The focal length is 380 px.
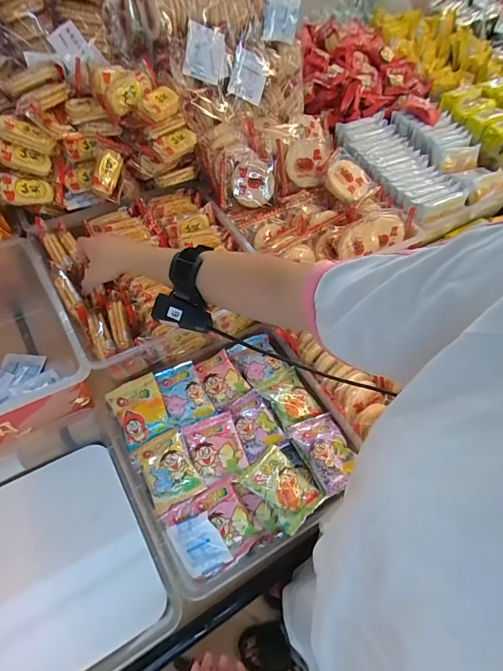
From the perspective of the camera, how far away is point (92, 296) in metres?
0.552

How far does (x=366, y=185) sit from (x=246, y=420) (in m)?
0.463

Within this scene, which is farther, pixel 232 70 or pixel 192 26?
pixel 232 70

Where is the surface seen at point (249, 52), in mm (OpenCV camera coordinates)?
(-5, -500, 702)

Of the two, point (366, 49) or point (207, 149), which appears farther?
point (366, 49)

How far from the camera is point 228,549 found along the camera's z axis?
0.462 metres

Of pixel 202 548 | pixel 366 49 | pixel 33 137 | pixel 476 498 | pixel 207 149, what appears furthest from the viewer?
pixel 366 49

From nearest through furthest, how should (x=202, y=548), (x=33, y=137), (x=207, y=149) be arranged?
(x=202, y=548), (x=33, y=137), (x=207, y=149)

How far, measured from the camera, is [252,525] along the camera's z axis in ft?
1.554

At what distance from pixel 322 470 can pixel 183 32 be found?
70.7 cm

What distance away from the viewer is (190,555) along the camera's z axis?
0.468m

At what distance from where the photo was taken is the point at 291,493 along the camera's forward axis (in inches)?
19.03

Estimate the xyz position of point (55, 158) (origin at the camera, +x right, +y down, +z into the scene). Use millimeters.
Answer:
(-312, -279, 605)

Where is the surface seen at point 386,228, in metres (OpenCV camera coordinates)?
(0.231, -0.182, 0.676)

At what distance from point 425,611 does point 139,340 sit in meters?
0.420

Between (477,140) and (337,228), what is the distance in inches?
18.73

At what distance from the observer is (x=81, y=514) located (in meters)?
0.527

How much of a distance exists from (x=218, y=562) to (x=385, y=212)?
1.992ft

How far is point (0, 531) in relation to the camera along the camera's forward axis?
50.1 centimetres

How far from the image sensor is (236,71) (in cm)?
70.2

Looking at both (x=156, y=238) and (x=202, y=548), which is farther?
(x=156, y=238)

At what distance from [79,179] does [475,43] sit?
126.5cm

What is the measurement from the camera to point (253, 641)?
1.016 metres
